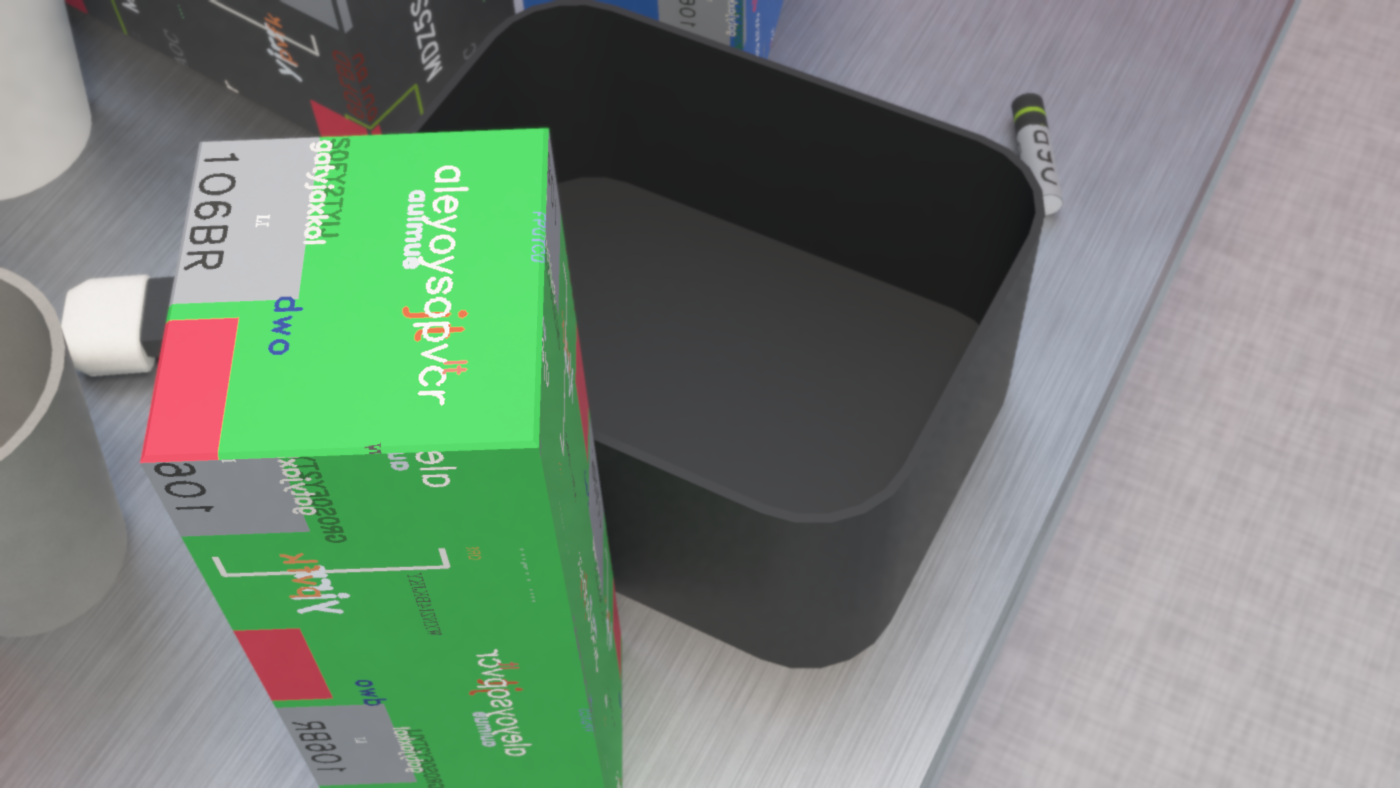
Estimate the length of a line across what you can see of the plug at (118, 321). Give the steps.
Actual size: about 3.0 cm
Edges: (118, 277), (118, 373)
Apparent size = 373 - 277 = 96 px
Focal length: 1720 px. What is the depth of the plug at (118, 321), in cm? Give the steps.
Distance = focal length * actual size / apparent size = 1720 * 3.0 / 96 = 53.8 cm
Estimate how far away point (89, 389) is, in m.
0.516
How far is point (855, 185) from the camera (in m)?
0.498
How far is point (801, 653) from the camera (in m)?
0.450
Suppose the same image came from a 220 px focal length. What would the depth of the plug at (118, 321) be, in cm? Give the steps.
Distance = focal length * actual size / apparent size = 220 * 3.0 / 96 = 6.9 cm
